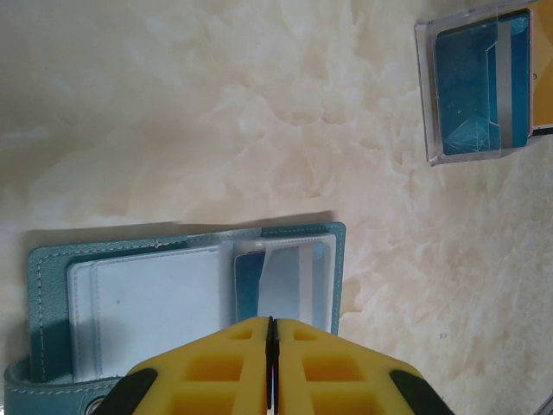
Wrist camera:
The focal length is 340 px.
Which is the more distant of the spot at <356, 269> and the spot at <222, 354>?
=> the spot at <356, 269>
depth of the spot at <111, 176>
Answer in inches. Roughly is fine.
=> 5 inches
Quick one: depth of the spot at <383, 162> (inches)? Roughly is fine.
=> 9 inches
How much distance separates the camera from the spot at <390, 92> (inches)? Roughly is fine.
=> 9 inches
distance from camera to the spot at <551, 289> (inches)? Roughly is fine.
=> 21 inches
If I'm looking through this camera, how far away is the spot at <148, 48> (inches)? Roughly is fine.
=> 5 inches
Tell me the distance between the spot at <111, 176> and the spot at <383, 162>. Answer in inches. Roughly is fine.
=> 7 inches
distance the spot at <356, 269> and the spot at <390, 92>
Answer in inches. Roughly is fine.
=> 5 inches
